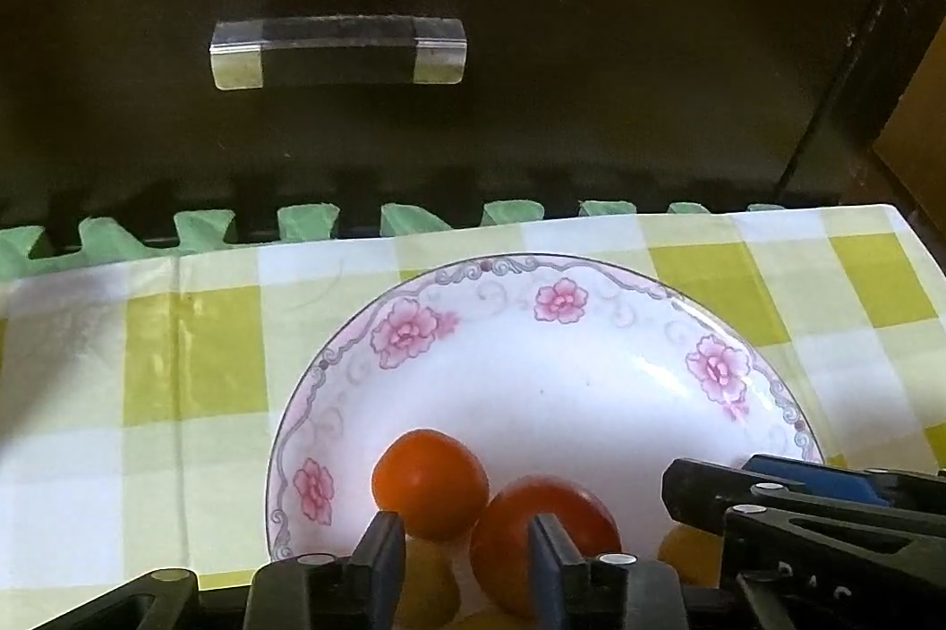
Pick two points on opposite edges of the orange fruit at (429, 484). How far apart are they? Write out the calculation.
Real span ~ 3.3 cm
Edges: (387, 448), (473, 522)
Span in the image = sqrt((473 - 387)**2 + (522 - 448)**2) = 113 px
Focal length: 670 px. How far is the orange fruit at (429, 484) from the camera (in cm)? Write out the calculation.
Depth = focal length * real span / span in the image = 670 * 3.3 / 113 = 19.6 cm
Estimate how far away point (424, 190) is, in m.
0.290
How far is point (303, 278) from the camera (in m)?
0.263
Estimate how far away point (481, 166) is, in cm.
28.4
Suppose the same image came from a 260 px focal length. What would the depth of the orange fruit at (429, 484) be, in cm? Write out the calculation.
Depth = focal length * real span / span in the image = 260 * 3.3 / 113 = 7.6 cm
